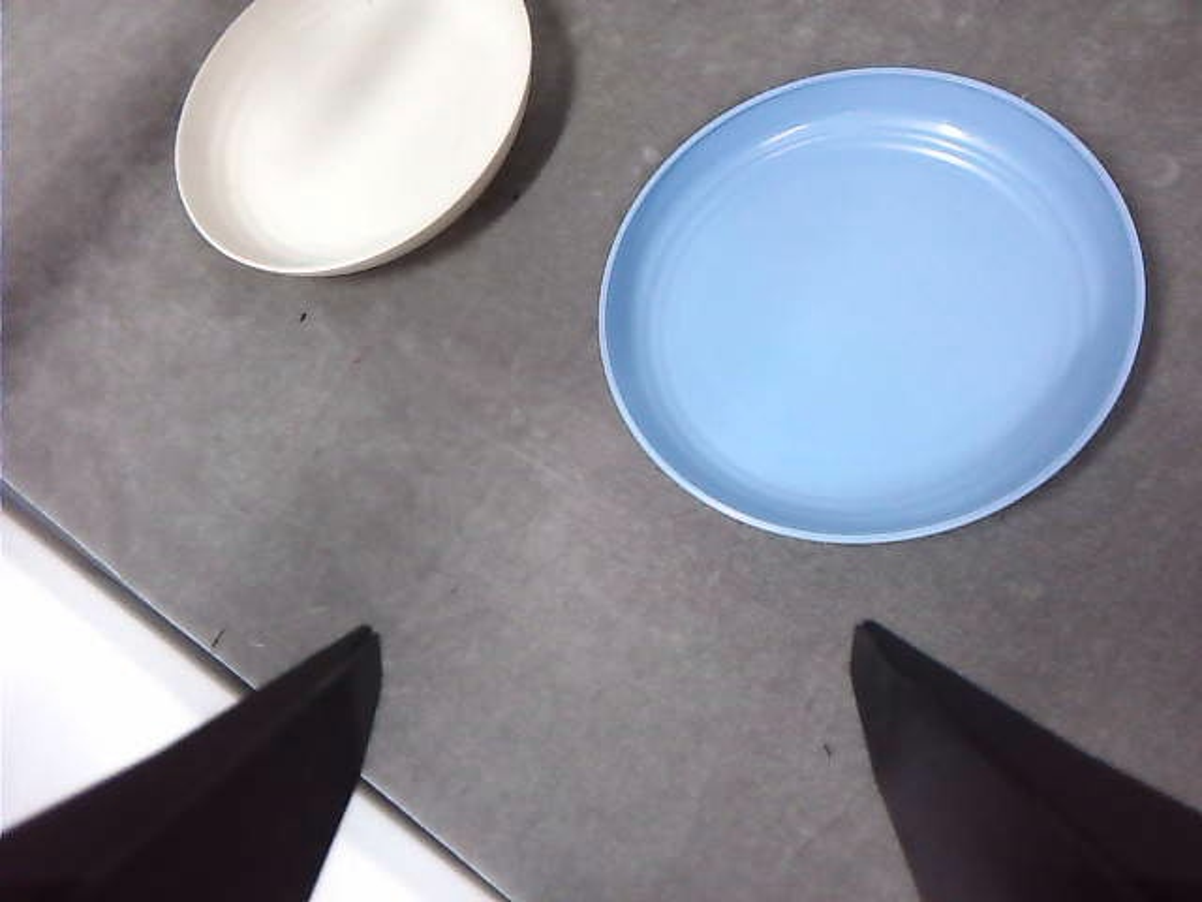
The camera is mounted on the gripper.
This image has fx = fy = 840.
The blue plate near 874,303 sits 0.34 metres from the camera.
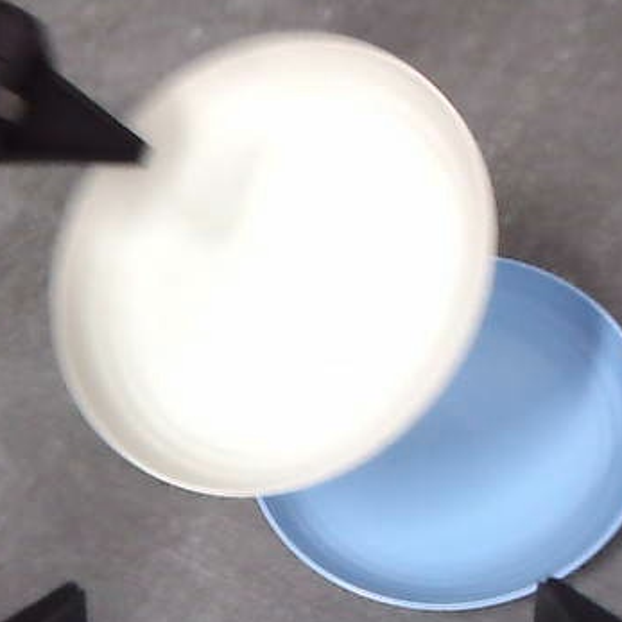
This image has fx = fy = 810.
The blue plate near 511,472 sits 0.40 metres from the camera.
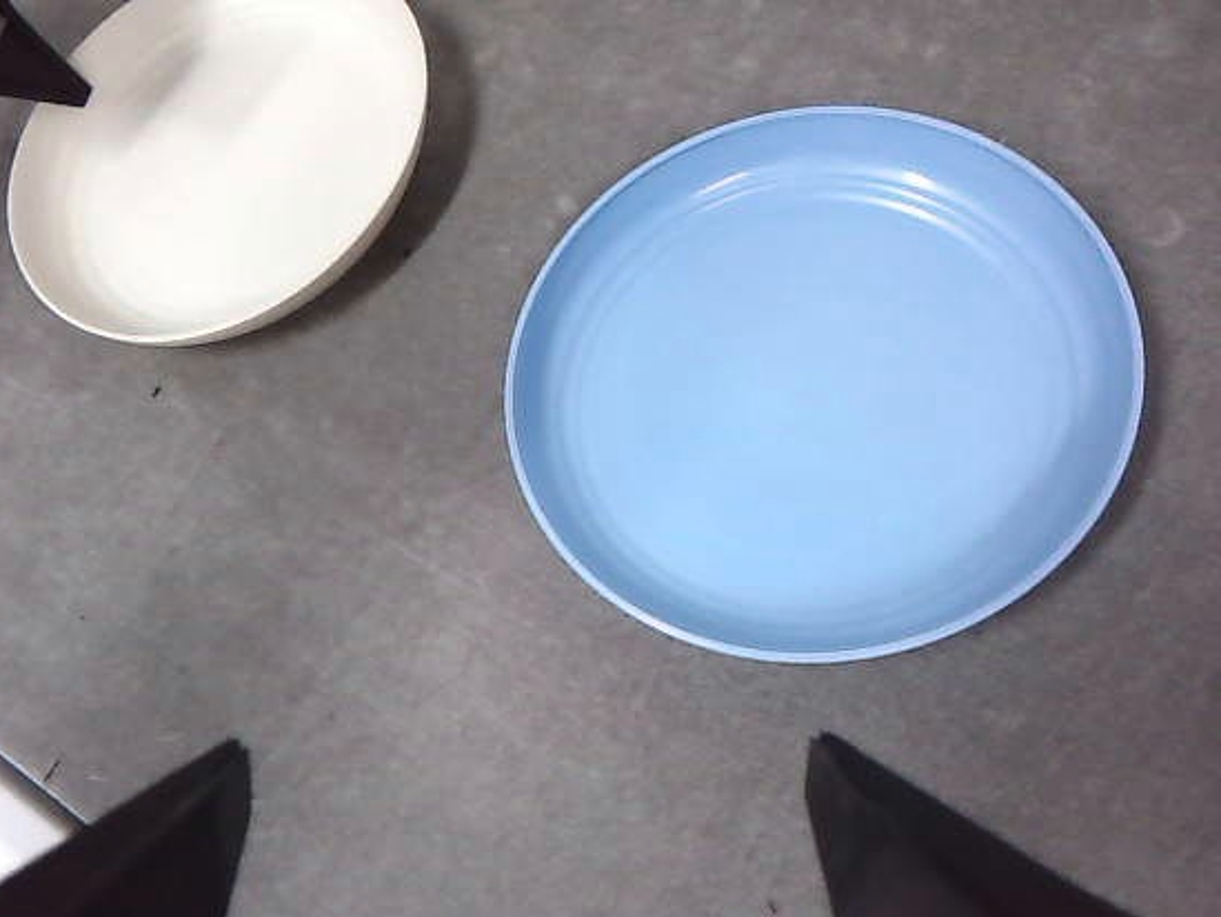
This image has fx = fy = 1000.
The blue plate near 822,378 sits 0.35 metres from the camera.
